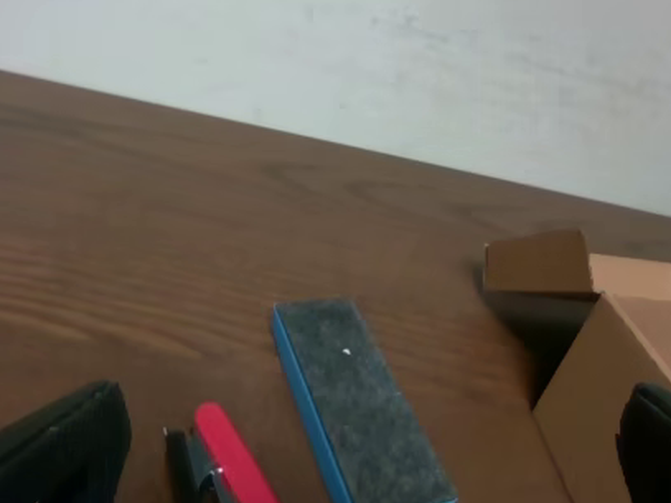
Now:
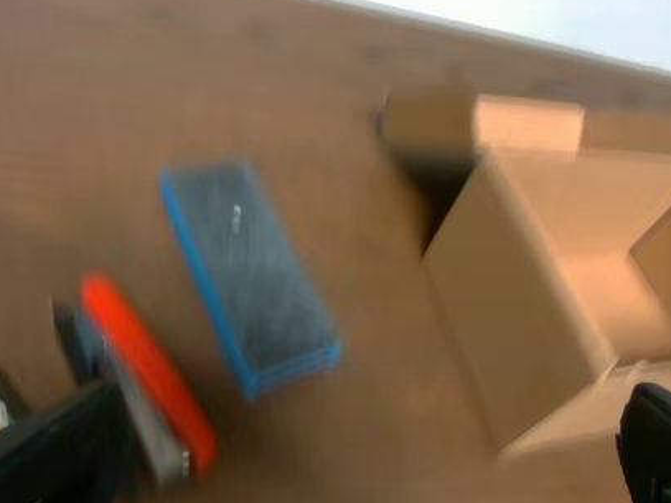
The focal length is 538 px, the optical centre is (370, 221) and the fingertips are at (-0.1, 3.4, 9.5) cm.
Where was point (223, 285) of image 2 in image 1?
[332, 423]
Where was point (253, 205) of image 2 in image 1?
[362, 340]
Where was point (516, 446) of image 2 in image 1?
out of view
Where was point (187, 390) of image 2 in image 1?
out of view
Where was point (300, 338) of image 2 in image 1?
[413, 489]
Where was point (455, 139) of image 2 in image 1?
[568, 283]
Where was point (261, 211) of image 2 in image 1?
[370, 348]
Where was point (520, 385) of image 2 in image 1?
out of view
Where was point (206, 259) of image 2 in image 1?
[315, 395]
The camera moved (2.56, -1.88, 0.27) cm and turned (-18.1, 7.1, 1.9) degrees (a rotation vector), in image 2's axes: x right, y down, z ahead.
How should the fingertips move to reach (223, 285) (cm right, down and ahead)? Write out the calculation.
Match in image 1: (332, 423)
Lens distortion: small
With the camera's turn undone = (332, 423) rotated by (18.1, -7.1, -1.9) degrees = (272, 248)
Parallax in x = 272 − 223 = 49 px
Pixels from centre = 272 − 370 = -98 px
Depth = (focal length × move right − pixels from centre × move ahead) / parallax = (538 × 2.56 − (-98) × 0.27) / 49 = (1377.28 − (-26.46)) / 49 = 1403.74 / 49 = 28.6 cm
Right of the camera = (x − centre x) × depth / focal length = (223 − 370) × 28.6 / 538 = -7.8 cm
Down from the camera = (y − centre y) × depth / focal length = (285 − 221) × 28.6 / 538 = 3.4 cm
From the fingertips = (right, down, depth) − fingertips = (-7.8, 3.4, 28.6) − (-0.1, 3.4, 9.5) = (-7.7, 0.0, 19.1) cm
Between the fingers? no
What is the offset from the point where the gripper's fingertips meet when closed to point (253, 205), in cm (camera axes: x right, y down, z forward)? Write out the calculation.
Match in image 1: (362, 340)
Lens distortion: small
With the camera's turn undone = (362, 340) rotated by (18.1, -7.1, -1.9) degrees = (296, 169)
Parallax in x = 296 − 253 = 43 px
Pixels from centre = 296 − 370 = -74 px
Depth = (focal length × move right − pixels from centre × move ahead) / parallax = (538 × 2.56 − (-74) × 0.27) / 43 = (1377.28 − (-19.98)) / 43 = 1397.26 / 43 = 32.5 cm
Right of the camera = (x − centre x) × depth / focal length = (253 − 370) × 32.5 / 538 = -7.1 cm
Down from the camera = (y − centre y) × depth / focal length = (205 − 221) × 32.5 / 538 = -1.0 cm
From the fingertips = (right, down, depth) − fingertips = (-7.1, -1.0, 32.5) − (-0.1, 3.4, 9.5) = (-7.0, -4.4, 23.0) cm
Between the fingers? no
